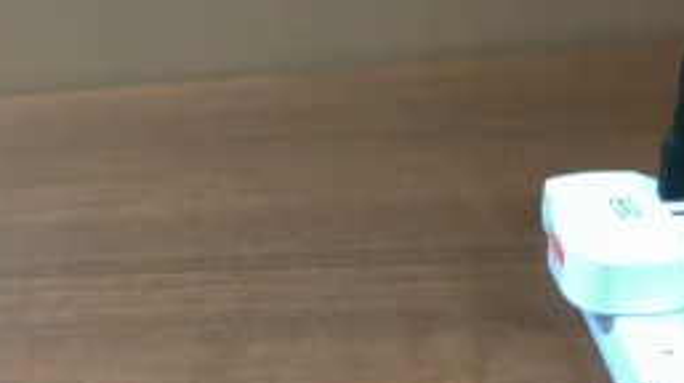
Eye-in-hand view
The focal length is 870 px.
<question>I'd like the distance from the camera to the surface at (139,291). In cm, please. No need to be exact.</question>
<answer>Roughly 41 cm.</answer>
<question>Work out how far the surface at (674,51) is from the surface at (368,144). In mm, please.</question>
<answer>~225 mm</answer>
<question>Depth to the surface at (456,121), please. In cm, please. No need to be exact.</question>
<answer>About 54 cm from the camera.</answer>
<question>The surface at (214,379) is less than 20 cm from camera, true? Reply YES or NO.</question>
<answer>NO</answer>
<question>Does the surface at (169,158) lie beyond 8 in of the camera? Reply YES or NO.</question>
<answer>YES</answer>
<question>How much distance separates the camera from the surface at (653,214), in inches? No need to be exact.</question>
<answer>Looks like 14 in.</answer>
